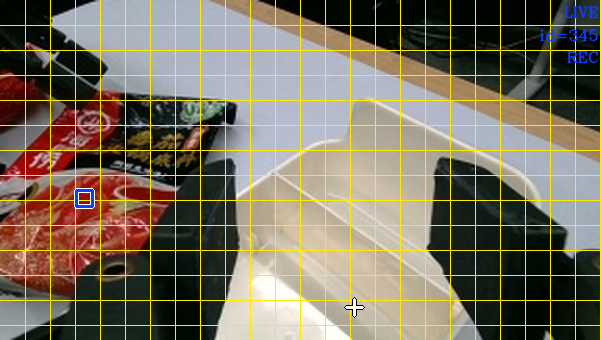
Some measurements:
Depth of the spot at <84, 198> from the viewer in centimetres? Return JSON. {"value_cm": 27.7}
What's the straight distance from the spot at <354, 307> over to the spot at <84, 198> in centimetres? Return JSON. {"value_cm": 18.9}
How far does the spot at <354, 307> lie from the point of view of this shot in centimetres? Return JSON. {"value_cm": 26.0}
